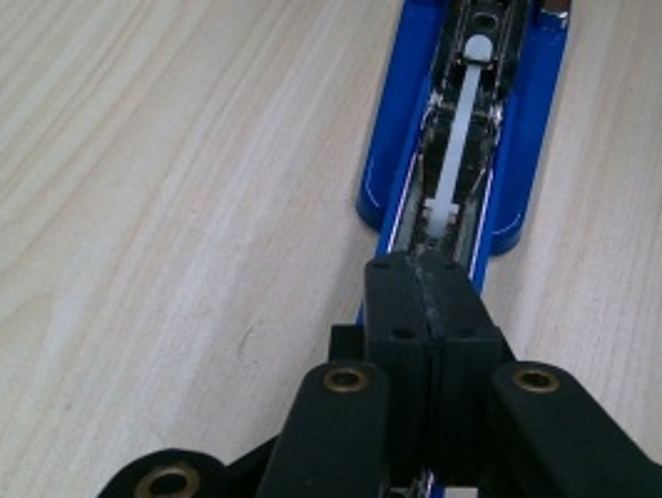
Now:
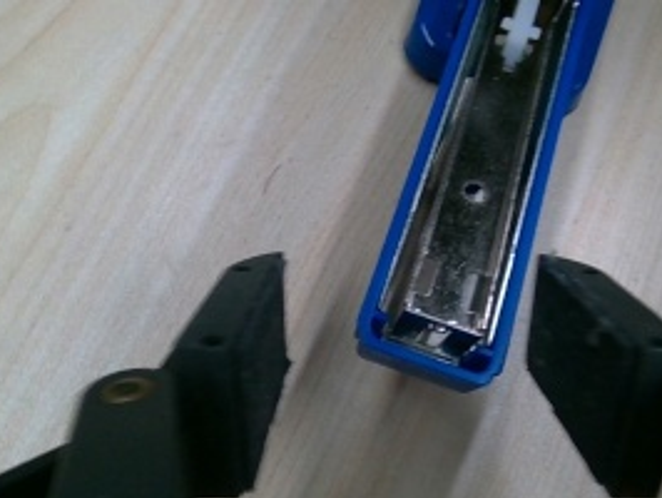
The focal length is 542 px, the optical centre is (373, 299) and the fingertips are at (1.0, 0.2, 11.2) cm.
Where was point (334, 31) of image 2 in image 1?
[294, 196]
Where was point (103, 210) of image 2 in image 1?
[98, 387]
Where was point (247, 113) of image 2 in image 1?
[221, 282]
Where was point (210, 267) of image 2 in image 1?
[193, 431]
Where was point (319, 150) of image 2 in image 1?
[286, 310]
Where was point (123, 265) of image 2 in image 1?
[116, 437]
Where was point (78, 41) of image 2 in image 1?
[73, 233]
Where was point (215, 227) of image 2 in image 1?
[196, 393]
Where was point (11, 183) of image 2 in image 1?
[19, 370]
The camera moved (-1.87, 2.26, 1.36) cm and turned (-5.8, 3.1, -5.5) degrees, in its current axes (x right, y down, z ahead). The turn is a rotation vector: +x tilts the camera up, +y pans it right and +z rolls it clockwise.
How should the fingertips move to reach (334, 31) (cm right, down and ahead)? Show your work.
Match in image 1: (294, 196)
Lens distortion: small
Corrected for the turn = (294, 196) rotated by (5.8, -3.1, 5.5) degrees = (275, 128)
Parallax in y = 128 - 31 = 97 px
Pixels from centre = 128 - 299 = -171 px
Depth = (focal length * move down - pixels from centre * move ahead) / parallax = (542 * 2.26 - (-171) * 1.36) / 97 = (1224.92 - (-232.56)) / 97 = 1457.48 / 97 = 15.0 cm
Right of the camera = (x - centre x) * depth / focal length = (334 - 373) * 15.0 / 542 = -1.1 cm
Down from the camera = (y - centre y) * depth / focal length = (31 - 299) * 15.0 / 542 = -7.4 cm
Offset = (right, down, depth) - fingertips = (-1.1, -7.4, 15.0) - (1.0, 0.2, 11.2) = (-2.1, -7.6, 3.8) cm
Between the fingers? no
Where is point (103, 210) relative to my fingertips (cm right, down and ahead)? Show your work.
Match in image 1: (98, 387)
Lens distortion: small
Corrected for the turn = (98, 387) rotated by (5.8, -3.1, 5.5) degrees = (58, 305)
Parallax in y = 305 - 210 = 95 px
Pixels from centre = 305 - 299 = 6 px
Depth = (focal length * move down - pixels from centre * move ahead) / parallax = (542 * 2.26 - 6 * 1.36) / 95 = (1224.92 - 8.16) / 95 = 1216.76 / 95 = 12.8 cm
Right of the camera = (x - centre x) * depth / focal length = (103 - 373) * 12.8 / 542 = -6.4 cm
Down from the camera = (y - centre y) * depth / focal length = (210 - 299) * 12.8 / 542 = -2.1 cm
Offset = (right, down, depth) - fingertips = (-6.4, -2.1, 12.8) - (1.0, 0.2, 11.2) = (-7.4, -2.3, 1.6) cm
Between the fingers? no
